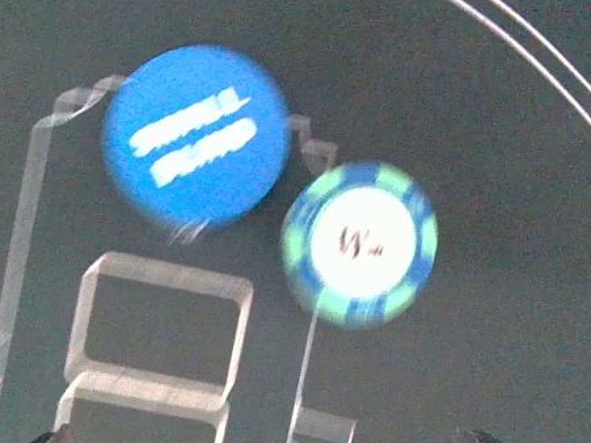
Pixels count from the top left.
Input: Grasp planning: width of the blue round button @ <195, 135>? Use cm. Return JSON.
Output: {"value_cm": 5.2}
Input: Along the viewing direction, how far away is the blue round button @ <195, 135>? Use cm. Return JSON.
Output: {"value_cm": 14.2}
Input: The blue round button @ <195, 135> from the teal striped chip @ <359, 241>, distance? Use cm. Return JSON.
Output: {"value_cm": 5.4}
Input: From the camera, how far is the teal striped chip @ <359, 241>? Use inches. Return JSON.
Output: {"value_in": 5.4}
